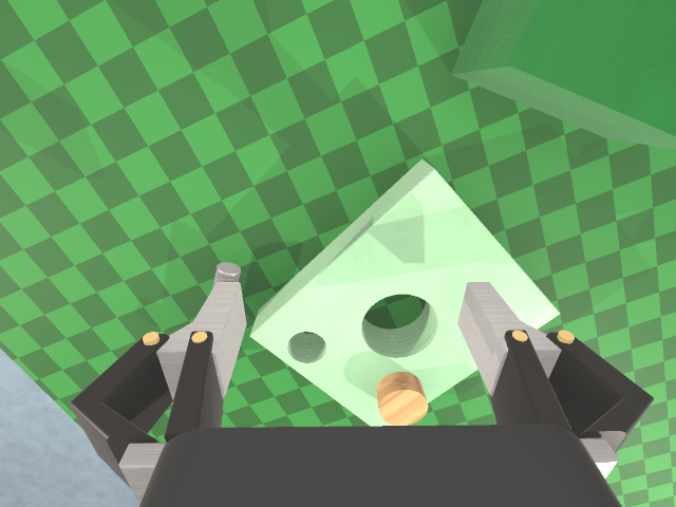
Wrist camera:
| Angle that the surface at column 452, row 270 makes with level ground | 0° |
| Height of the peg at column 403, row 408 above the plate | 1.2 cm |
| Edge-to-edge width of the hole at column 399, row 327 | 3.8 cm |
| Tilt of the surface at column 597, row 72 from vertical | 90° |
